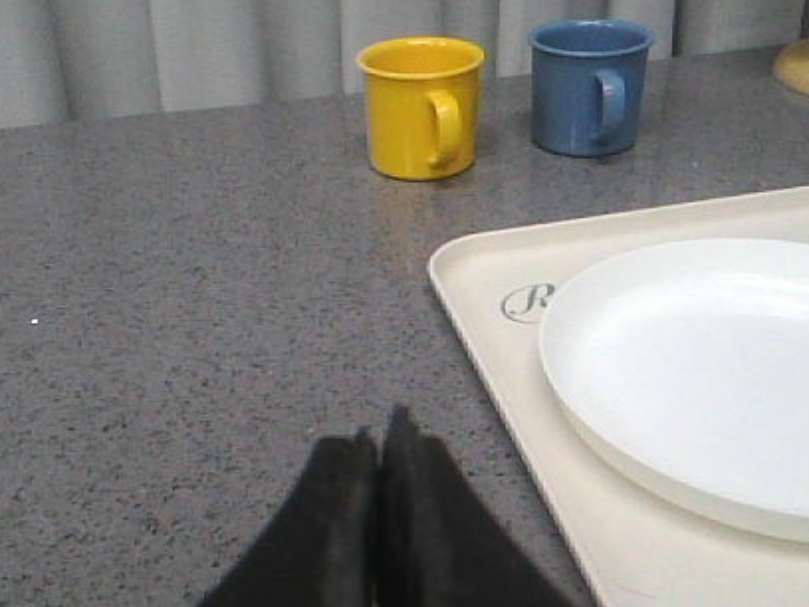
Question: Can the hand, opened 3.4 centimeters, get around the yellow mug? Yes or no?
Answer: No.

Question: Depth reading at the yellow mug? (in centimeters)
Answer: 55.1

